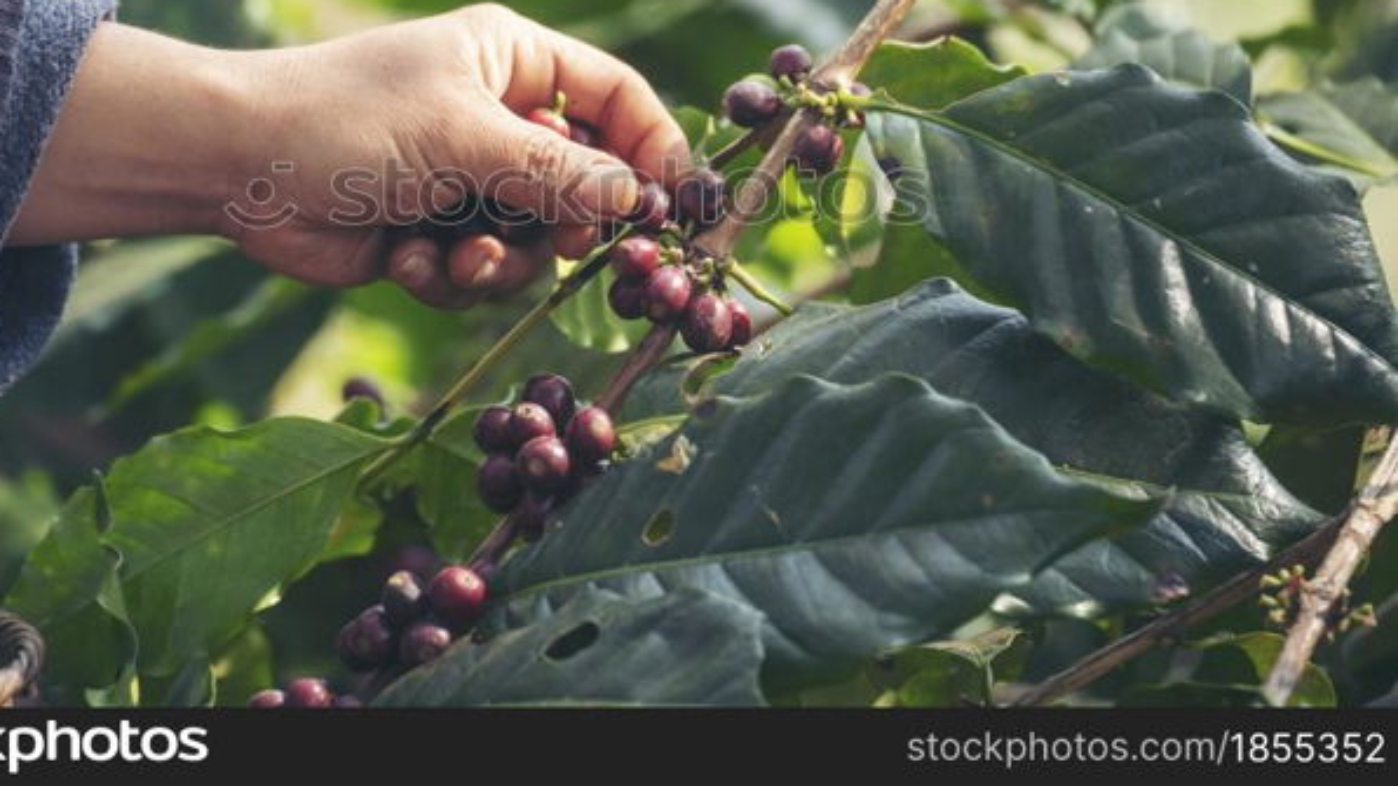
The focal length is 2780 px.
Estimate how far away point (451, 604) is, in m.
0.74
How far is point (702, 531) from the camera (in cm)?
71.0
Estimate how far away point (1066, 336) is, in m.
0.74
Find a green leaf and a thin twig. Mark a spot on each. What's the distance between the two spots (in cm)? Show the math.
Green leaf: at (822, 522), depth ≈ 69.1 cm
Thin twig: at (1173, 622), depth ≈ 73.2 cm
Gap in the image plane ≈ 10.1 cm
Depth gap = 73.2 - 69.1 = 4.1 cm
Total distance = √(gap in the image plane² + depth gap²) = √(10.1² + 4.1²) = 10.9 cm
